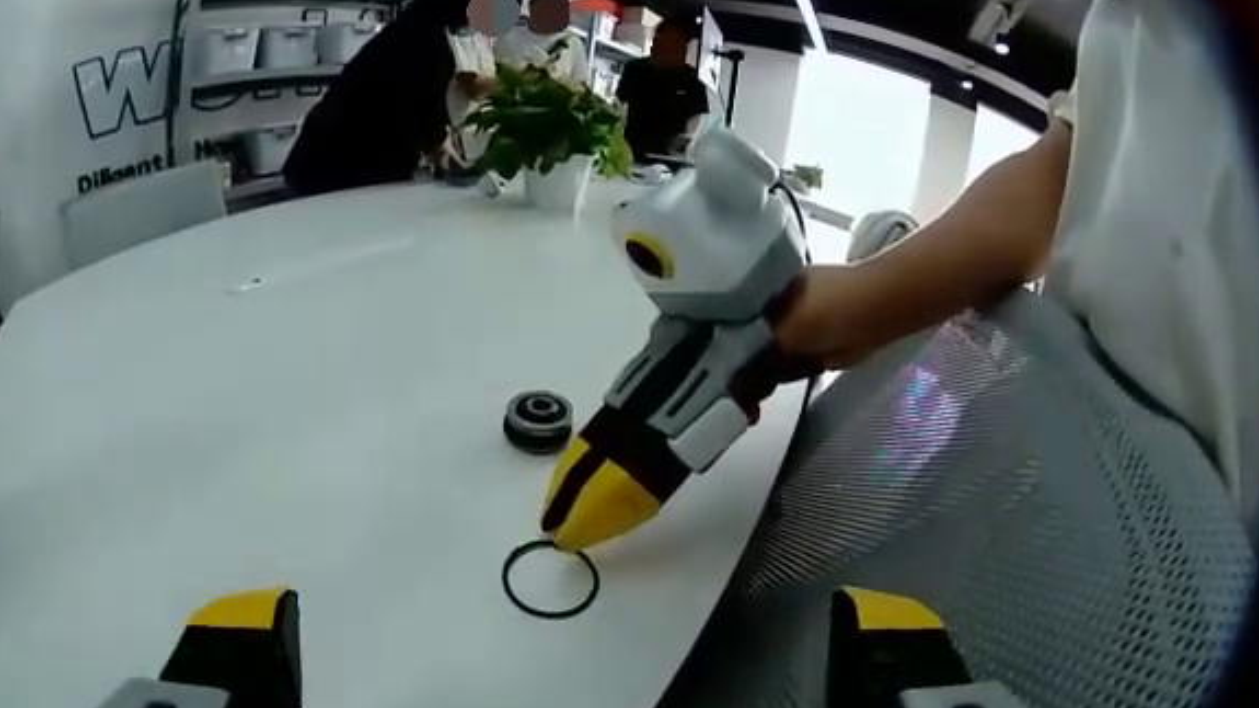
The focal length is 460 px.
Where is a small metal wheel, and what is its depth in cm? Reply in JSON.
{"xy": [537, 419], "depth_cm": 27.4}
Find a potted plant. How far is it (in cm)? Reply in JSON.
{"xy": [546, 117], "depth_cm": 78.9}
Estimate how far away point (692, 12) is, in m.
3.85
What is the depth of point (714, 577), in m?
0.21
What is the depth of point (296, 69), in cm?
143.2
